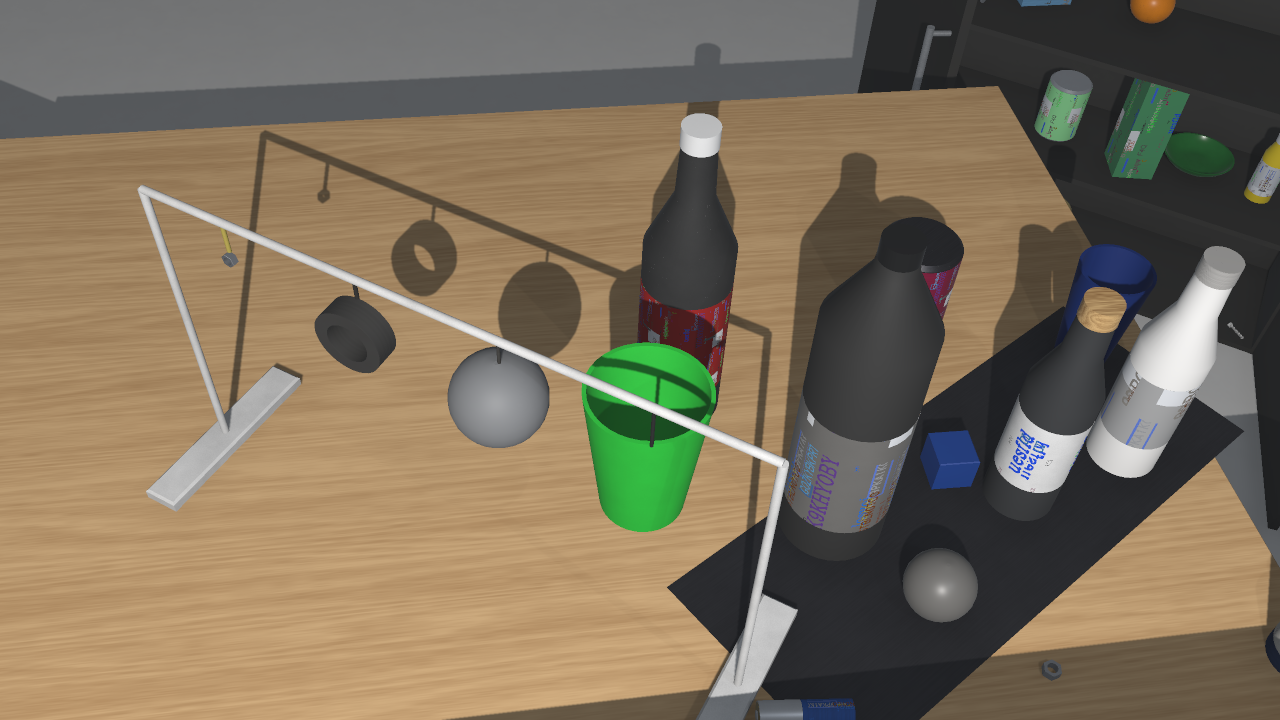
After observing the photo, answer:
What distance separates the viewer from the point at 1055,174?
2.124m

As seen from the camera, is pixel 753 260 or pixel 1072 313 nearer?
pixel 1072 313

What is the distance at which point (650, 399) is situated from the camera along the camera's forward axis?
82.5 centimetres

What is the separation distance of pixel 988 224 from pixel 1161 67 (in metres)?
0.897

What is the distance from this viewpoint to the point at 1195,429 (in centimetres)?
108.3

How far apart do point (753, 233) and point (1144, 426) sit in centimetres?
43.2

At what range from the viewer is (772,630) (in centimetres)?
91.4

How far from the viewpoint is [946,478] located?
101.5 cm

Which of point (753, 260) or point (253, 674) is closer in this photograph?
point (253, 674)

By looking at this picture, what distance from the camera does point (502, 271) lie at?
1.188 metres

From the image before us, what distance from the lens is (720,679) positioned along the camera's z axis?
0.885 meters

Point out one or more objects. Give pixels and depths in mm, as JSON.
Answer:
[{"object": "ball", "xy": [498, 398], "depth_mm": 750}, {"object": "cup", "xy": [634, 466], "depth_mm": 761}]

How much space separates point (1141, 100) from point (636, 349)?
1.542 m

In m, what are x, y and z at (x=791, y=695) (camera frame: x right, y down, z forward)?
(0.113, 0.250, 0.892)

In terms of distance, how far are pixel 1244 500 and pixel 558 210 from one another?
1336 mm

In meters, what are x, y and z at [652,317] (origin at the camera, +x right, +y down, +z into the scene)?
(0.010, -0.035, 0.973)

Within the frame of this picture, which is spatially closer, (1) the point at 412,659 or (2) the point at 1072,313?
(1) the point at 412,659

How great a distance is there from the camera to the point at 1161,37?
6.582 ft
